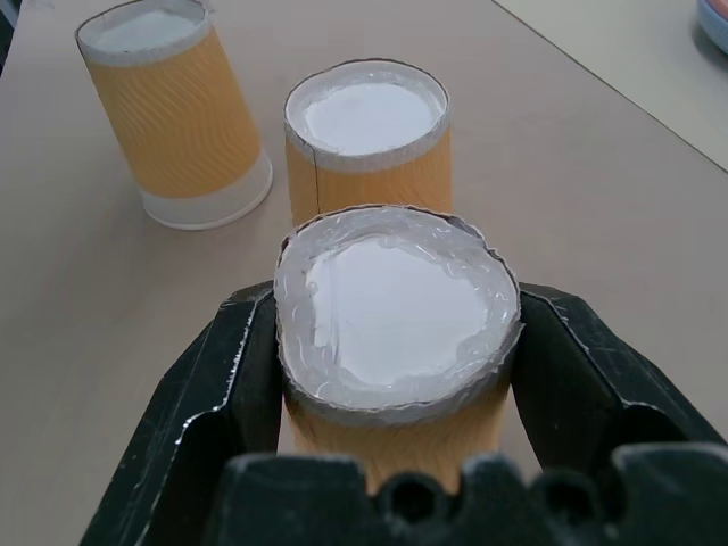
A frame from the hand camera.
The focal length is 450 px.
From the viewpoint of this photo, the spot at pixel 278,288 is 3.6 in away.
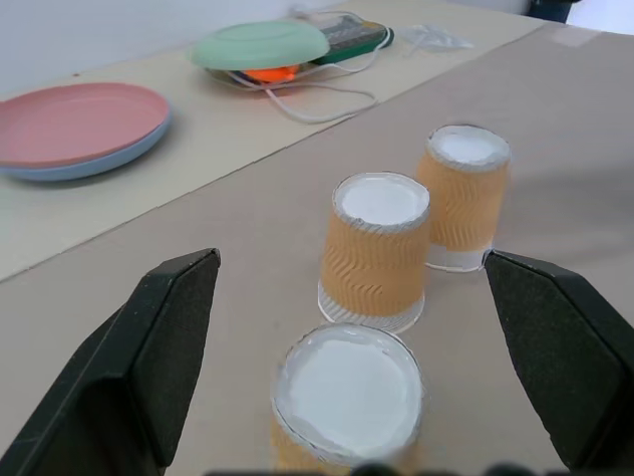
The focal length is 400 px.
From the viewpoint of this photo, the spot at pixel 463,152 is 9.6 in away.
